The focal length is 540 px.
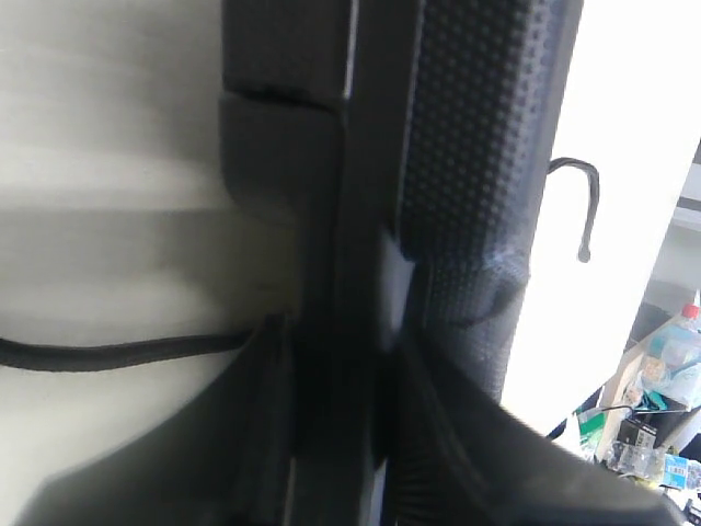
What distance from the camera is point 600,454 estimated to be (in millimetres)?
1173

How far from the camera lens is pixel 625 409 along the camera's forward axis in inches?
47.45

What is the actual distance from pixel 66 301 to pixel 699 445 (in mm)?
1579

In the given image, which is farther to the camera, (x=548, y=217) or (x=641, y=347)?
(x=641, y=347)

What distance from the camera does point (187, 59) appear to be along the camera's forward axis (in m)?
0.169

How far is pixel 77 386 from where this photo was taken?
0.173 metres

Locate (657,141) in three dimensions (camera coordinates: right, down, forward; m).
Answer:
(0.359, -0.112, 0.632)

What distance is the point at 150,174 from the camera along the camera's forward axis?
17.1cm

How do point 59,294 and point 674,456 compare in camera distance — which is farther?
point 674,456

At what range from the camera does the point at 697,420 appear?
1.232 meters

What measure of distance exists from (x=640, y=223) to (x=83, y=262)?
2.256 feet

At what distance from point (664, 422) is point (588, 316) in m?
0.808

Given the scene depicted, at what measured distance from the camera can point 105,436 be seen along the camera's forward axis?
0.610 feet

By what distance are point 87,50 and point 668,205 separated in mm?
815

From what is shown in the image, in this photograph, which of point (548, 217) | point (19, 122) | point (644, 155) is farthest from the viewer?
point (644, 155)

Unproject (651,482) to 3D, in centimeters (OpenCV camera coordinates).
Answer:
(66.4, 53.5, 119.4)

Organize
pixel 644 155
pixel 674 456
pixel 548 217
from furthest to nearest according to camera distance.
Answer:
pixel 674 456
pixel 644 155
pixel 548 217

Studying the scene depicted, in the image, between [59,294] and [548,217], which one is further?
[548,217]

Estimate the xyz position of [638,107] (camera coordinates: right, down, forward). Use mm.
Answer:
(285, -128, 535)

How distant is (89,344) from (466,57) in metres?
0.146

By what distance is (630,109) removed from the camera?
51.9 centimetres

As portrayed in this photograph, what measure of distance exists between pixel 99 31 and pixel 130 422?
0.423ft

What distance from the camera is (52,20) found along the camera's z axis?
141 millimetres
